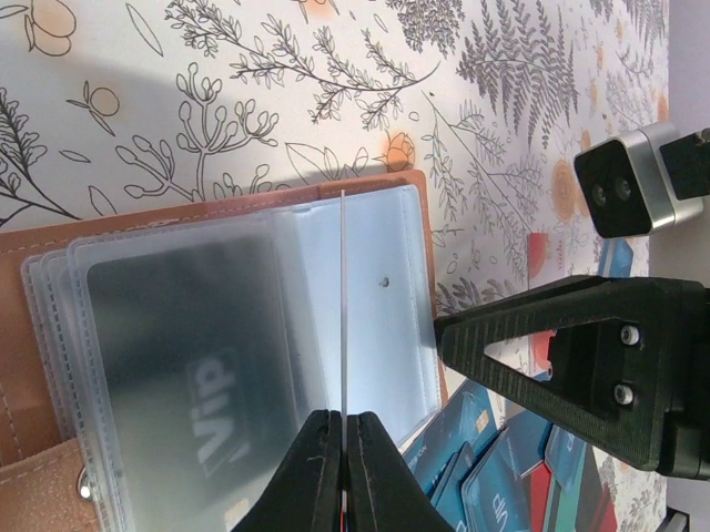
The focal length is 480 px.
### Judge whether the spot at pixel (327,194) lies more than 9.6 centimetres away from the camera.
yes

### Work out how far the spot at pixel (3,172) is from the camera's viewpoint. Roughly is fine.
~10 centimetres

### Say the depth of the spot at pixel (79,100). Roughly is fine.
~11 centimetres

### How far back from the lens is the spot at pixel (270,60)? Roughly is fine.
~15 centimetres

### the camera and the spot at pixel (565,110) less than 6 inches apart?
no

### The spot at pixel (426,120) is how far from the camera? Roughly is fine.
~21 centimetres

